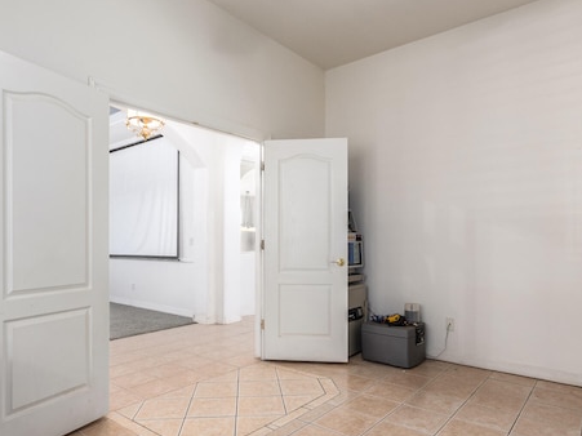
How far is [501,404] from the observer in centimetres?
287

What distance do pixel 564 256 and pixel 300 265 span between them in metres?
2.24

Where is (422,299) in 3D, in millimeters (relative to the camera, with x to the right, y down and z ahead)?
(1326, 833, 4046)

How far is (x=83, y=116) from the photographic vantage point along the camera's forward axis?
2451 millimetres

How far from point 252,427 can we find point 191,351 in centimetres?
193

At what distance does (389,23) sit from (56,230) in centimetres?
336

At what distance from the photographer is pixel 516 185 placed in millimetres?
3593

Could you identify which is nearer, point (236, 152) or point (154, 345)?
point (154, 345)

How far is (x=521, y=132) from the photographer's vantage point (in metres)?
3.59

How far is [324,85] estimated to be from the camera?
492cm

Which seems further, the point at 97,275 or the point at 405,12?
the point at 405,12

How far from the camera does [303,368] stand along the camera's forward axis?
3698 millimetres

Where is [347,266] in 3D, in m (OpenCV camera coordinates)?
(0.57, 0.49, 4.05)

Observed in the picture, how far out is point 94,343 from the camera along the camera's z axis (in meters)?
2.46

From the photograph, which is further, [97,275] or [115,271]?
[115,271]

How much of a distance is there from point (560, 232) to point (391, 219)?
1487mm

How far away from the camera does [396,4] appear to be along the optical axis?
3.58 metres

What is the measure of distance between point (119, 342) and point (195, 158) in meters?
2.62

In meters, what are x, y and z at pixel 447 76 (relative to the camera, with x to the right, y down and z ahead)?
(1.51, -1.37, 4.02)

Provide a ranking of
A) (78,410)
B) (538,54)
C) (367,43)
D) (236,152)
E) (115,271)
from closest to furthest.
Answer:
(78,410) < (538,54) < (367,43) < (236,152) < (115,271)

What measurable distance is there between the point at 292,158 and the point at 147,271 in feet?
13.8

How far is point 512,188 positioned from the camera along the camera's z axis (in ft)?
11.8

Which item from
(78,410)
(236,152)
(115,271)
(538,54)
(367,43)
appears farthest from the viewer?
(115,271)
